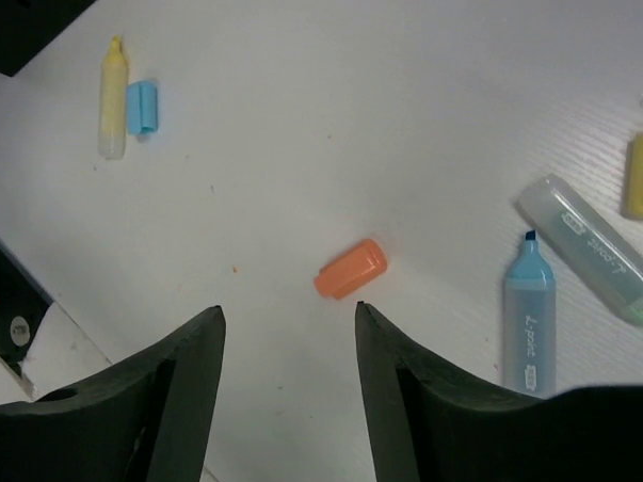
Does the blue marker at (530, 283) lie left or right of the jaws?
Should be right.

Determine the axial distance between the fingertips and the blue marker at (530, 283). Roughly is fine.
Around 0.05 m to go.

